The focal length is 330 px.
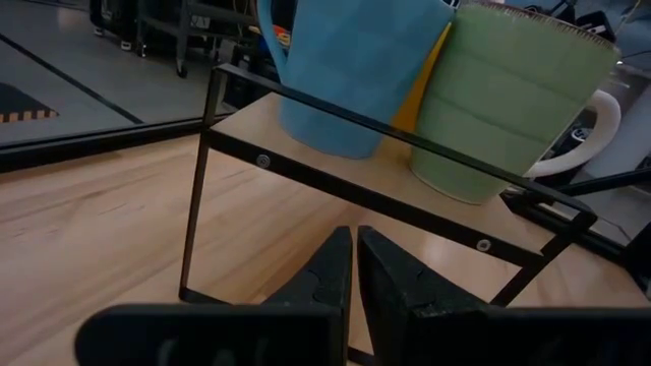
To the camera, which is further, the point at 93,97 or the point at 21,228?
the point at 93,97

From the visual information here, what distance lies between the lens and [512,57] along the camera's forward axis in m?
0.160

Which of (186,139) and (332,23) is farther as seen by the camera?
(186,139)

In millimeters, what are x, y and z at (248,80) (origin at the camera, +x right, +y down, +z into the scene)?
(-38, -51, 158)

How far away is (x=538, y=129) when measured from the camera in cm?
17.0

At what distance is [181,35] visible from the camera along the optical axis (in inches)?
132.64

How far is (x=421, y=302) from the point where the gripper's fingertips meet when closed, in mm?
50

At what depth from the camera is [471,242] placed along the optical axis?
17.5 centimetres

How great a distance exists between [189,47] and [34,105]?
7.536ft

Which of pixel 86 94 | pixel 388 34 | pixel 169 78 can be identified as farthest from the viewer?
pixel 169 78

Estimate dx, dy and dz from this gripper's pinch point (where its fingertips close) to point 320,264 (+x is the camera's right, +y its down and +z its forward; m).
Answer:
(-0.012, -0.001, -0.033)

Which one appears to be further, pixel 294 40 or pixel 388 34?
pixel 294 40

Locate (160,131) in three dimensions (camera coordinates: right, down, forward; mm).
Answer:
(-221, -72, 433)

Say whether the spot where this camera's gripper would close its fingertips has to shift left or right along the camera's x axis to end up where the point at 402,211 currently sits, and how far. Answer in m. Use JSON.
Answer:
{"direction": "right", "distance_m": 0.030}

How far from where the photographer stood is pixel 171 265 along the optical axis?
0.272 m

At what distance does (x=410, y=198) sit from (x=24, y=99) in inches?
111.25

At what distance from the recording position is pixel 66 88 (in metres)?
2.404

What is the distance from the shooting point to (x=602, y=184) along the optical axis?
23.58 inches

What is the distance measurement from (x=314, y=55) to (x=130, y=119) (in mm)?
2593

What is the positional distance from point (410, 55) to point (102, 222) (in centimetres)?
28.2

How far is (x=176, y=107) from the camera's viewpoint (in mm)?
2743

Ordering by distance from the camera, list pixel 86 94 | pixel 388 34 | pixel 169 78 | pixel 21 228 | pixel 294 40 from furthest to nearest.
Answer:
1. pixel 169 78
2. pixel 86 94
3. pixel 21 228
4. pixel 294 40
5. pixel 388 34

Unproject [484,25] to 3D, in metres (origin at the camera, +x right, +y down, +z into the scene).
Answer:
(0.079, -0.081, 0.165)

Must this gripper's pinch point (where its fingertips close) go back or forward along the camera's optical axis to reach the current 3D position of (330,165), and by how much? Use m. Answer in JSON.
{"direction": "forward", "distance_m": 0.072}

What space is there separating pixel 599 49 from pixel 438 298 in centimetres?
16.2

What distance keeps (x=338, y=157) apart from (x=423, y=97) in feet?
0.232

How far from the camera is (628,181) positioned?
0.580m
